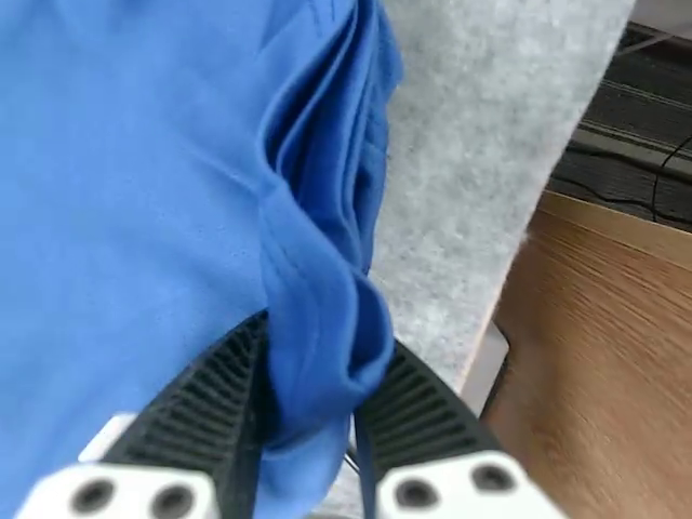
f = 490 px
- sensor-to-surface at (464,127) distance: 16.4 cm
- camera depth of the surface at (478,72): 15.8 cm
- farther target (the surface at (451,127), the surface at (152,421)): The surface at (451,127)
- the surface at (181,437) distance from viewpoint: 8.8 cm
